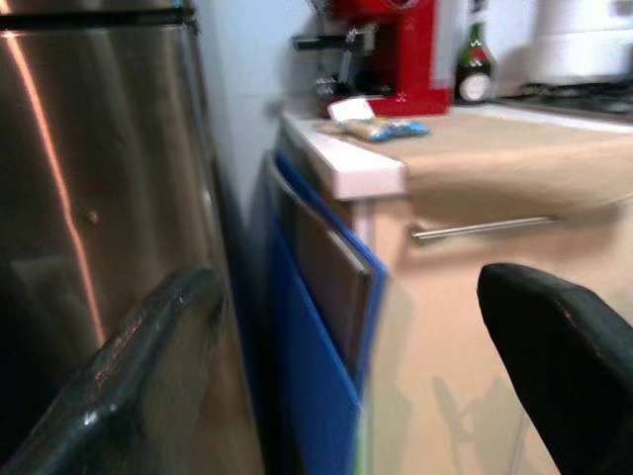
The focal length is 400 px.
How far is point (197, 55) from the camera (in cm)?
34.8
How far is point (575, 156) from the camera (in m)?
0.467
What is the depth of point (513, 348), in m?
0.086
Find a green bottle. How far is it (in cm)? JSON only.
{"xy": [476, 63], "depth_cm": 85.9}
